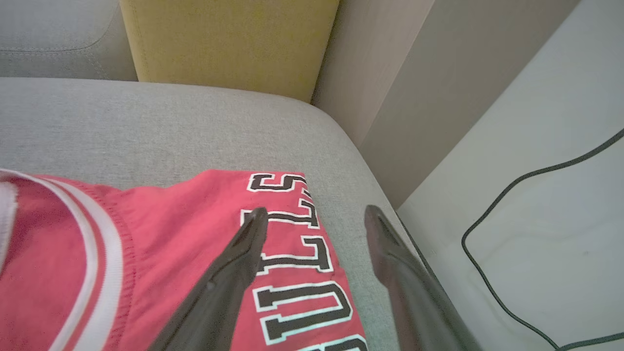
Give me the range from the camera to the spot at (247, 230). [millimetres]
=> 92 mm
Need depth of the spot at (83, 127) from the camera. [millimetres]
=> 204 mm
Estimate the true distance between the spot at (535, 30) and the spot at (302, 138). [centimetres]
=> 35.7 cm
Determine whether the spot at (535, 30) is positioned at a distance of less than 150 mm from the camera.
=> no
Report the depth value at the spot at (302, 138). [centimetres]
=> 29.8 cm
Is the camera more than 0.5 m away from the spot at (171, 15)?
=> no
